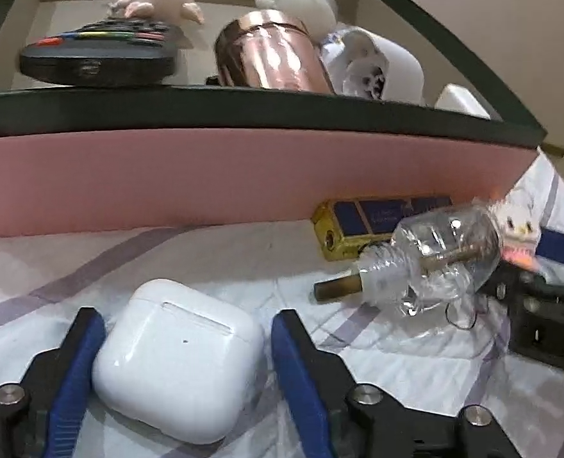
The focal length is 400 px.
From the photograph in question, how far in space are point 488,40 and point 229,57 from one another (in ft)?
5.901

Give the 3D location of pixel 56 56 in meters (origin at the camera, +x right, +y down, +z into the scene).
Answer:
(-0.052, -0.042, 0.077)

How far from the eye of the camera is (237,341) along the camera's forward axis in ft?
0.350

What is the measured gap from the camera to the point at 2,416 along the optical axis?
5.7cm

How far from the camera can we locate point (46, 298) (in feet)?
0.348

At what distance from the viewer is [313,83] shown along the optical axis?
14.6cm

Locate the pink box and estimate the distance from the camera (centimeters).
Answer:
[226,180], 13.0 centimeters

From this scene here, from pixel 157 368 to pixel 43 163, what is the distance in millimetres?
66

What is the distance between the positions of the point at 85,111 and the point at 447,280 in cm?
13.8

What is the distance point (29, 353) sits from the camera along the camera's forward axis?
9.4 cm

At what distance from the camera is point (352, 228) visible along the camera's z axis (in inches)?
6.04

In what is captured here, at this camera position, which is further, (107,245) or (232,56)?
(232,56)

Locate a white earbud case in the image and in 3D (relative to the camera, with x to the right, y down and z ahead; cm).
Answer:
(178, 368), at (-2.6, 3.6, 9.6)

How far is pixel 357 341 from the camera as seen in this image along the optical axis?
13.7 cm

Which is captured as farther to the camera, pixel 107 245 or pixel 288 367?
pixel 107 245

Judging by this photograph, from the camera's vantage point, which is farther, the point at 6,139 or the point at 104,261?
the point at 104,261

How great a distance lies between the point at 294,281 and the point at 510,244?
11.1 cm

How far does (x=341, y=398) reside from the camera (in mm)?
83

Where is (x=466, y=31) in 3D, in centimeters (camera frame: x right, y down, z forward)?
(82.8, -79.2, 138.4)
